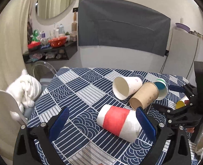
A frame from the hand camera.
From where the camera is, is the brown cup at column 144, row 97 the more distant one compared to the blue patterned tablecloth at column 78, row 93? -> No.
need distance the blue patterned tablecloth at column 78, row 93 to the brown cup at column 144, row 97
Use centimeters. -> About 20.5 centimeters, straight-line.
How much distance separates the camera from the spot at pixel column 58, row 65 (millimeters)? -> Its depth is about 1032 millimeters.
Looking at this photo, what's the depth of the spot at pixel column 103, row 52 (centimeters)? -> The spot at pixel column 103, row 52 sits about 92.5 centimeters away.
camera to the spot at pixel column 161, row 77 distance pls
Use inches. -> Approximately 16.0 inches.
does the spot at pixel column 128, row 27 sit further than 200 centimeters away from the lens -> No.
